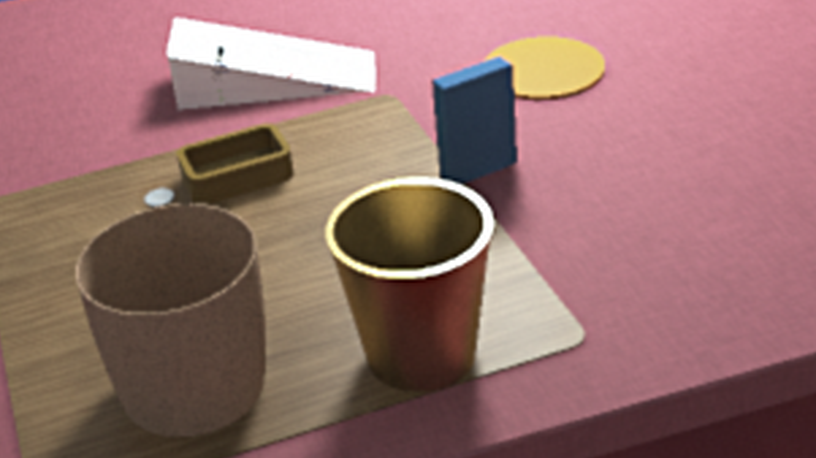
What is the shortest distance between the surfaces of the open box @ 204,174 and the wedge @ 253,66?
about 6.9 centimeters
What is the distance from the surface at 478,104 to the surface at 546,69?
about 14.9 centimeters
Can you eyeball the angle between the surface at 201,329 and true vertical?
about 1 degree
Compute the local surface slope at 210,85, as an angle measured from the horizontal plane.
about 90 degrees
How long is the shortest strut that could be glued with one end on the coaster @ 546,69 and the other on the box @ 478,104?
about 7.1 centimeters
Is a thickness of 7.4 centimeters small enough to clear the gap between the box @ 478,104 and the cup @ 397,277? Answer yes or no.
yes
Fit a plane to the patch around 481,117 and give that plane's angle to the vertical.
about 0 degrees
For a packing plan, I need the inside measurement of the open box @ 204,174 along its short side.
about 3.6 centimeters
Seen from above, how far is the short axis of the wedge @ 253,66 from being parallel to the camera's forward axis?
about 3 degrees
